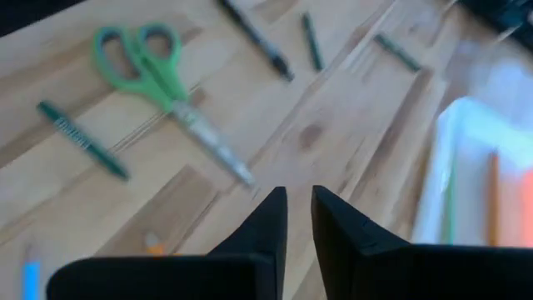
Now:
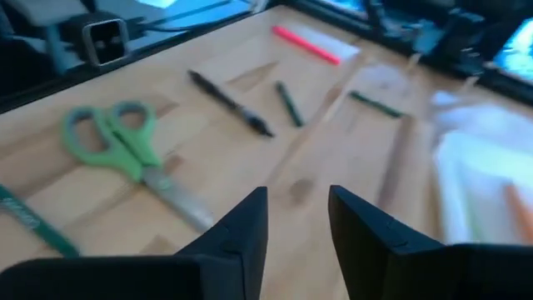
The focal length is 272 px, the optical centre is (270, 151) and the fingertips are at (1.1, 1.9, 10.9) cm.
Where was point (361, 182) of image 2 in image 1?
[365, 135]
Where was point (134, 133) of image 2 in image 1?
[162, 63]
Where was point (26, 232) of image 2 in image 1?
[78, 150]
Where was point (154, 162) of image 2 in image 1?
[182, 96]
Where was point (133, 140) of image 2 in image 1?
[161, 71]
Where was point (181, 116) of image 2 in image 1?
[205, 44]
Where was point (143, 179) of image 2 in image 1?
[172, 112]
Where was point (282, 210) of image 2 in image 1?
[292, 152]
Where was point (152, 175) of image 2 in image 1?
[180, 109]
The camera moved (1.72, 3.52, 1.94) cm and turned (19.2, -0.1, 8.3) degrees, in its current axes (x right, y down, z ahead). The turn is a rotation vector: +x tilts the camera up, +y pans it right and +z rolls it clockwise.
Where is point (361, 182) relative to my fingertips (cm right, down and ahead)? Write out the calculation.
Match in image 1: (365, 135)
Lens distortion: small
With the camera's turn undone = (365, 135) rotated by (-19.2, 0.1, -8.3) degrees = (372, 213)
Disparity in y = 213 - 182 = 31 px
Pixels from centre = 213 - 151 = 62 px
Depth = (focal length * move down - pixels from centre * move ahead) / disparity = (272 * 3.52 - 62 * 1.94) / 31 = (957.44 - 120.28) / 31 = 837.16 / 31 = 27.0 cm
Right of the camera = (x - centre x) * depth / focal length = (361 - 270) * 27.0 / 272 = 9.0 cm
Down from the camera = (y - centre y) * depth / focal length = (182 - 151) * 27.0 / 272 = 3.1 cm
From the fingertips = (right, down, depth) - fingertips = (9.0, 3.1, 27.0) - (1.1, 1.9, 10.9) = (7.9, 1.2, 16.1) cm
Between the fingers? no
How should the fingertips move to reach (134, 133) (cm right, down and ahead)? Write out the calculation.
Match in image 1: (162, 63)
Lens distortion: small
With the camera's turn undone = (162, 63) rotated by (-19.2, 0.1, -8.3) degrees = (162, 172)
Disparity in y = 172 - 133 = 39 px
Pixels from centre = 172 - 151 = 21 px
Depth = (focal length * move down - pixels from centre * move ahead) / disparity = (272 * 3.52 - 21 * 1.94) / 39 = (957.44 - 40.74) / 39 = 916.7 / 39 = 23.5 cm
Right of the camera ~ -11.9 cm
Down from the camera ~ -1.5 cm
From the fingertips = (right, down, depth) - fingertips = (-11.9, -1.5, 23.5) - (1.1, 1.9, 10.9) = (-13.0, -3.4, 12.6) cm
Between the fingers? no
